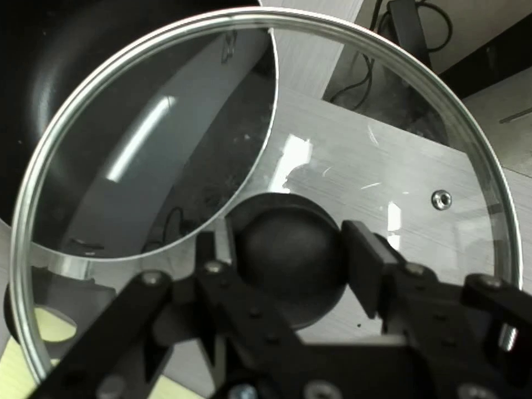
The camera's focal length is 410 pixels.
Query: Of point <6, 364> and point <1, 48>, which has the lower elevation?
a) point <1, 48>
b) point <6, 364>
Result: b
